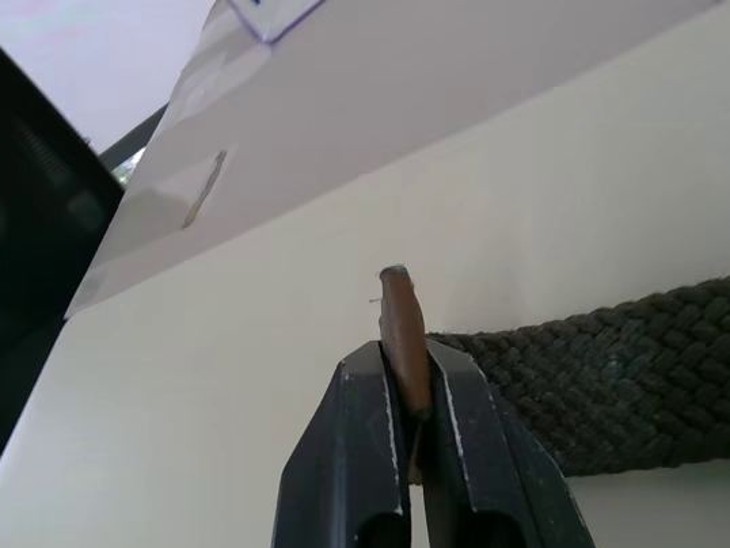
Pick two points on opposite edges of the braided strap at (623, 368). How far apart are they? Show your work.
Actual span ≈ 3.1 cm
Edges: (612, 309), (644, 468)
Span in pixels = √((644 - 612)² + (468 - 309)²) = 162 px
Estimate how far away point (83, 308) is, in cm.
30.4
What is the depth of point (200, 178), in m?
0.299
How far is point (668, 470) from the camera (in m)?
0.090
